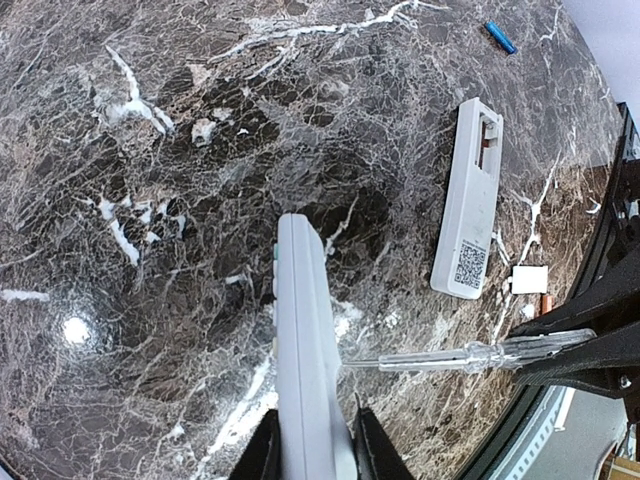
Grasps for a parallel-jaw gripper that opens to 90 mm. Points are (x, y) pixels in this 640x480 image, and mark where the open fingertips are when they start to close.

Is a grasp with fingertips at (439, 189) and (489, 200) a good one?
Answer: Yes

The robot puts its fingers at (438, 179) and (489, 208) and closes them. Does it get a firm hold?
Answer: Yes

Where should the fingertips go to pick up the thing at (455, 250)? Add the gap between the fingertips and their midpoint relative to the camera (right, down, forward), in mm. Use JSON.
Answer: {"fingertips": [[419, 201], [494, 242]], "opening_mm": 81, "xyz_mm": [107, -13, 230]}

